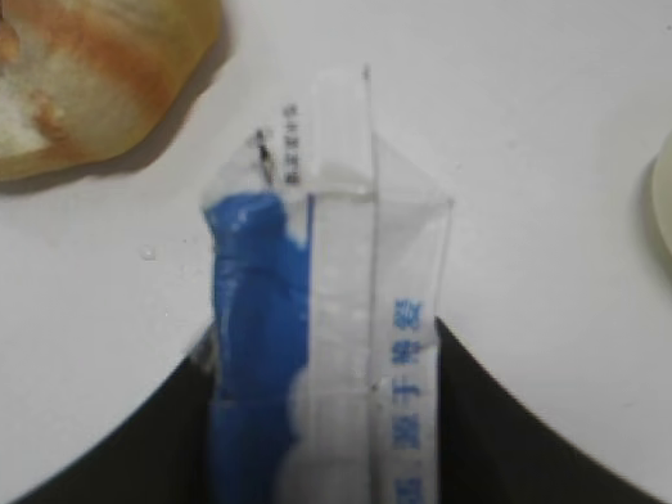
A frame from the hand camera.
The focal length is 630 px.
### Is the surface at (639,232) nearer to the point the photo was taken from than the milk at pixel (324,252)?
Nope.

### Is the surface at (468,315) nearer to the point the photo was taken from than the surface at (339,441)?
Nope.

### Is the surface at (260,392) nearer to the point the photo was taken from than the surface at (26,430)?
Yep.

